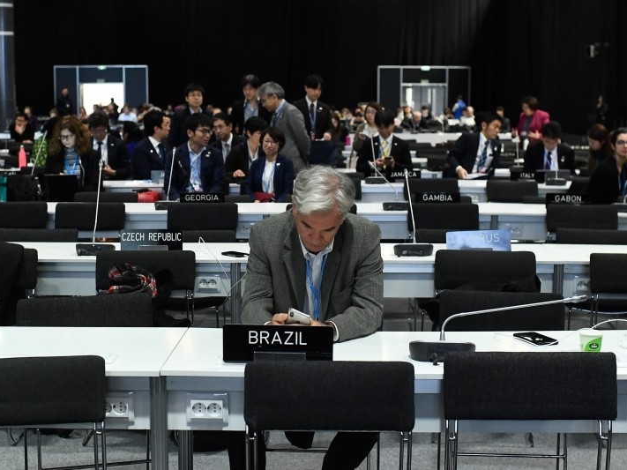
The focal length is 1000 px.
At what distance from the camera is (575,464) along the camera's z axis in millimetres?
3881

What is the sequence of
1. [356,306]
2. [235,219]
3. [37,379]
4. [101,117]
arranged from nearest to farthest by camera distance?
[37,379]
[356,306]
[235,219]
[101,117]

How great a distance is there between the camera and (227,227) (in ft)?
19.9

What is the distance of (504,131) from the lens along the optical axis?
19036 millimetres

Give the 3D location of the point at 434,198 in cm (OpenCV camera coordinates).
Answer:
(78, -23, 648)

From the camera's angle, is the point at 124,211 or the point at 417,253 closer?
the point at 417,253

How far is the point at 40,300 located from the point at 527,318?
1.73m

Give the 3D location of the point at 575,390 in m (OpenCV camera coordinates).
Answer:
(0.72, 0.43, 2.74)

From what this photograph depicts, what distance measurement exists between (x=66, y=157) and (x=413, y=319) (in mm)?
3551

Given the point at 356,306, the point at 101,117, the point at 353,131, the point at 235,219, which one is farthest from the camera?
the point at 353,131

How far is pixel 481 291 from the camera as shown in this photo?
12.5ft

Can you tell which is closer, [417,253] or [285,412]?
[285,412]

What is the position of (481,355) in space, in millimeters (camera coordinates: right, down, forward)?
(458, 330, 2729)

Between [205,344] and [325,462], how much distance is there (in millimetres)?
518

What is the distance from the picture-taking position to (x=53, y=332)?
3.28 metres

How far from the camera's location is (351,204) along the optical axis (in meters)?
3.04

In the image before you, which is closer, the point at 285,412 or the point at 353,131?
the point at 285,412

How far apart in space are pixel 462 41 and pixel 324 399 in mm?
22057

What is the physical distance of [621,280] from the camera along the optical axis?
452 cm

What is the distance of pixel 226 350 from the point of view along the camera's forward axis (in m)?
2.87

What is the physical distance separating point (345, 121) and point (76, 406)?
1722 centimetres

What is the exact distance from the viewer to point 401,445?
2723mm

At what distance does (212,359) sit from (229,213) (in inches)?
126
